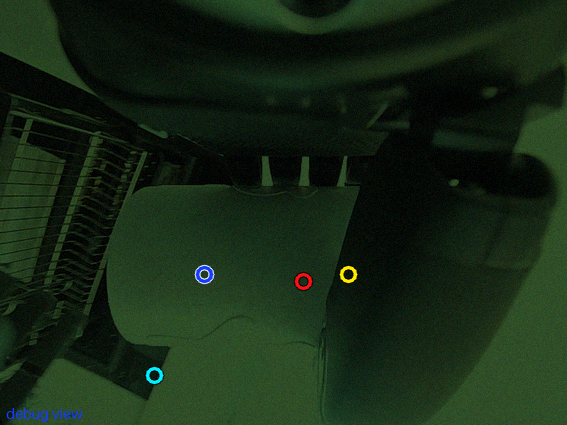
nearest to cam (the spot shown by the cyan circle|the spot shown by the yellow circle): The spot shown by the yellow circle.
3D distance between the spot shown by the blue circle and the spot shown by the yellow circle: 5.2 cm.
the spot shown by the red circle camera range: 8.6 cm.
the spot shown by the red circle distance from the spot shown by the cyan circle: 64.5 cm.
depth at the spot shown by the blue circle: 8.9 cm.
